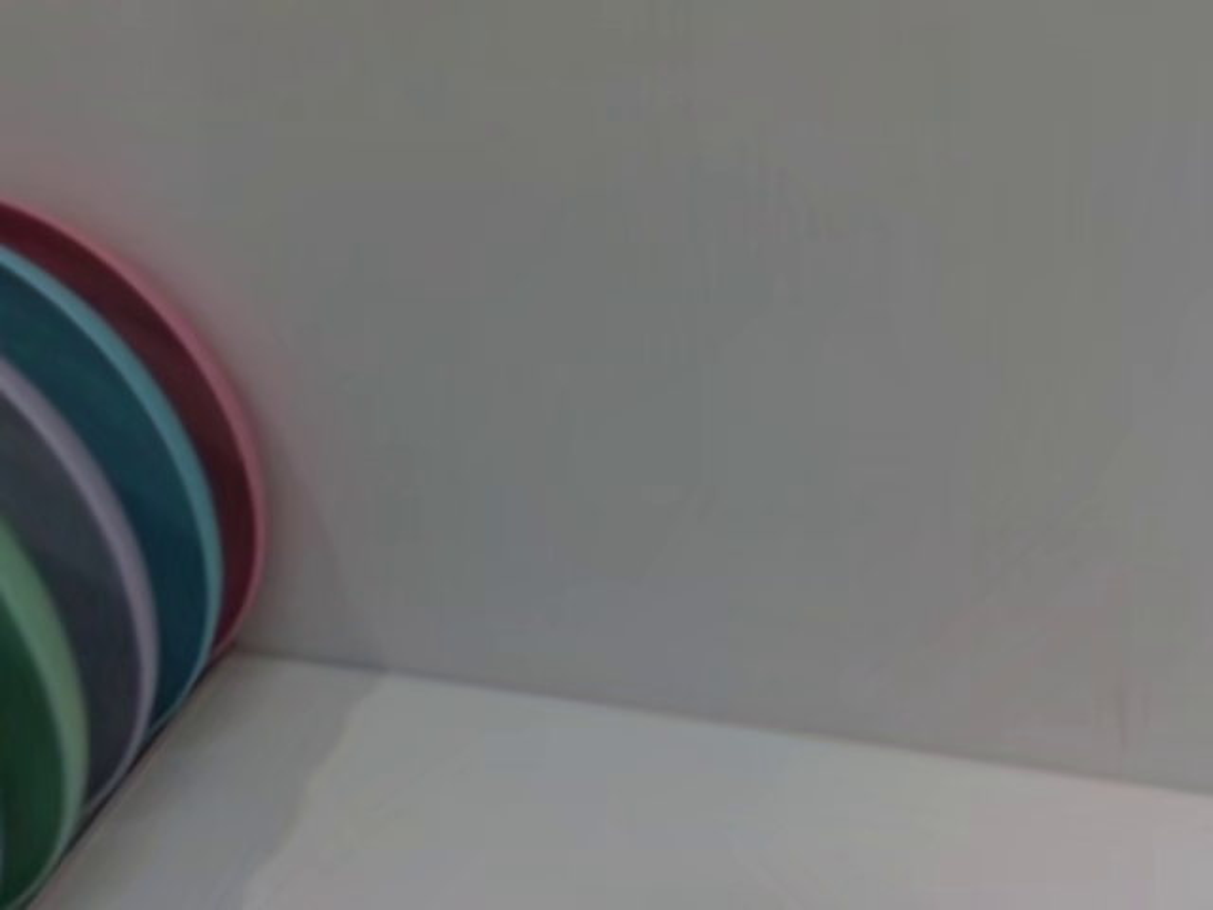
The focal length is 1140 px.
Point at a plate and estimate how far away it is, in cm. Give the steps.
Location: (61, 507)
Edges: (27, 381), (134, 754)
Apparent span = √((134 - 27)² + (754 - 381)²) = 388 px
Actual span ≈ 11.4 cm
Depth = focal length × actual span / apparent span = 1140 × 11.4 / 388 = 33.5 cm
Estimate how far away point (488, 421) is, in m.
0.358
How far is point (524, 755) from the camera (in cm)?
38.8
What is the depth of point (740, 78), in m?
0.289
